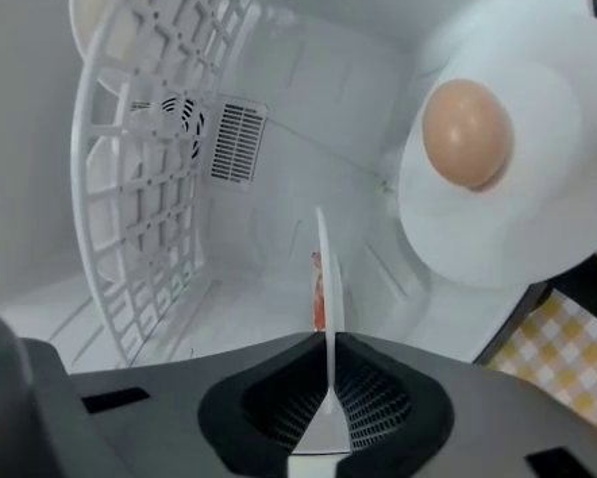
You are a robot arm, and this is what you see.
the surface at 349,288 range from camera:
9 in.
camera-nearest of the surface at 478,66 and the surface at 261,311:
The surface at 478,66.
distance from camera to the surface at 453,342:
4 in.
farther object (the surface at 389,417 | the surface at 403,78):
The surface at 403,78.
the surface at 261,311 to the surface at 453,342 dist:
8 in.
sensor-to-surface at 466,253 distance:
3 in.
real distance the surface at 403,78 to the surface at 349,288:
10 in.
